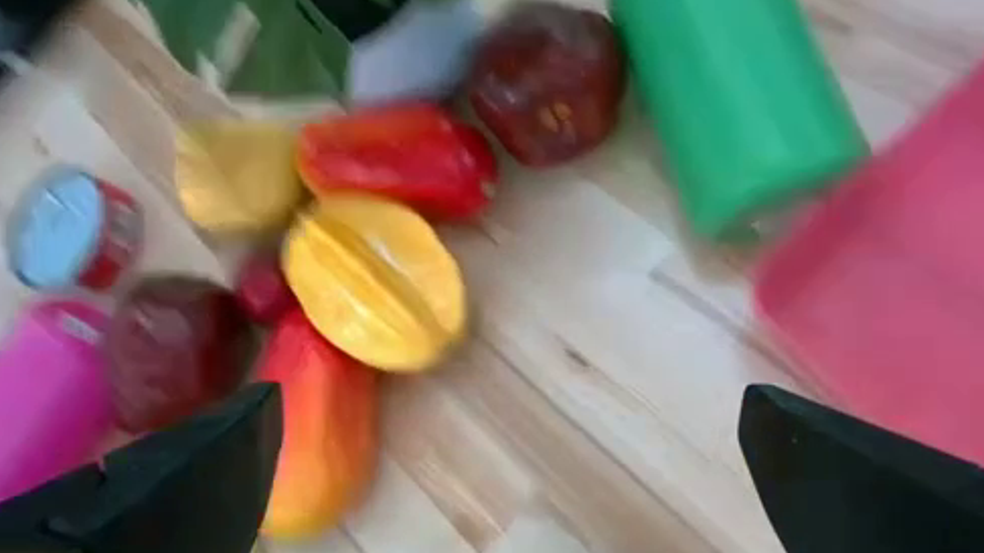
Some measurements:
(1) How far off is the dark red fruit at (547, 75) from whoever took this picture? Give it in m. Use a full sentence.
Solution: The depth of the dark red fruit at (547, 75) is 0.296 meters.
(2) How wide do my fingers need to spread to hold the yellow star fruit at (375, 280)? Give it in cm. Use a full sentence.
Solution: Measured across, the yellow star fruit at (375, 280) comes to 10.2 centimeters.
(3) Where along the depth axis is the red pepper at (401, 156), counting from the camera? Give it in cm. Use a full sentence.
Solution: The camera sees the red pepper at (401, 156) at a depth of 32.8 centimeters.
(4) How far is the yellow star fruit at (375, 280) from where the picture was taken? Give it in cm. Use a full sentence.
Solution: The yellow star fruit at (375, 280) sits 30.7 centimeters from the camera.
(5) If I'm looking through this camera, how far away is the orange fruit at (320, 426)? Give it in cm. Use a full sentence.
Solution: From the lens, the orange fruit at (320, 426) is about 31.3 centimeters away.
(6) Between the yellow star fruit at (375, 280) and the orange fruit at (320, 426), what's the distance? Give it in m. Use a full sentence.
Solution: distance from the yellow star fruit at (375, 280) to the orange fruit at (320, 426) is roughly 0.074 meters
